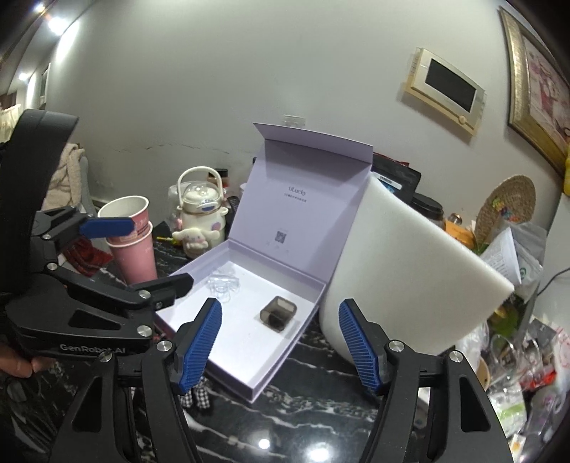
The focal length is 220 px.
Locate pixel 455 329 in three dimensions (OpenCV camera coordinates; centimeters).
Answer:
(19.3, 9.5, 17.2)

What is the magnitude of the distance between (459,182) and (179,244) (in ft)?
2.53

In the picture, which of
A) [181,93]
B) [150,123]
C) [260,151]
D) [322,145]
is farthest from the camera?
[150,123]

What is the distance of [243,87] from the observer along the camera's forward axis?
0.49m

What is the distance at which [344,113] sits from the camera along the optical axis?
0.47 meters

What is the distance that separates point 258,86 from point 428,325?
63.3 centimetres

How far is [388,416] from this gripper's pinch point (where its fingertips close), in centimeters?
9.3

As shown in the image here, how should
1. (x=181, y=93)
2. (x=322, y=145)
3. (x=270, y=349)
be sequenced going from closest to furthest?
(x=270, y=349) < (x=322, y=145) < (x=181, y=93)

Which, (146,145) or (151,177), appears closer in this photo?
(146,145)

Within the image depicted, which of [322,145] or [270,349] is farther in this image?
[322,145]

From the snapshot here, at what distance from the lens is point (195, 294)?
38.0cm

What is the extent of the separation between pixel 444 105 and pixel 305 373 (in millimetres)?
664

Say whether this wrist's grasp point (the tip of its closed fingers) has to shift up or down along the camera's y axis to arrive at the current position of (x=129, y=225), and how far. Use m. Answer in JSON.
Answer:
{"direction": "up", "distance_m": 0.053}

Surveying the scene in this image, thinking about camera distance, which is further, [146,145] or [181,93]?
[146,145]

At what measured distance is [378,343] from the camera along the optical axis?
7.8 cm

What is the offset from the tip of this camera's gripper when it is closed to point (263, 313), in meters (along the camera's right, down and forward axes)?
(-0.028, 0.075, 0.209)

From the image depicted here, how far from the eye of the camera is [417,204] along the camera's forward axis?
0.43 meters

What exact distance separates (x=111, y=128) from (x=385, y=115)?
40.98 inches

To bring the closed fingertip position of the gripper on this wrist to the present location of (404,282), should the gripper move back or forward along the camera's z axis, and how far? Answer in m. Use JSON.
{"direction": "forward", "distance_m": 0.084}

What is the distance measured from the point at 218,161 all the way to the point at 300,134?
36.0 centimetres

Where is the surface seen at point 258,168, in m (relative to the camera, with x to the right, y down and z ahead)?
(-0.045, -0.150, 0.424)

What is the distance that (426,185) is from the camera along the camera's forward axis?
0.49m

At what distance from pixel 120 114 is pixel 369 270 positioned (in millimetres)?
1021

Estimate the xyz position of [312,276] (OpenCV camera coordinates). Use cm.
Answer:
(5.5, 5.9, 38.1)

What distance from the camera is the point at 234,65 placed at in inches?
18.08

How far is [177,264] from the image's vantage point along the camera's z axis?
1.458 ft

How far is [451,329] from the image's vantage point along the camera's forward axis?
0.577 ft
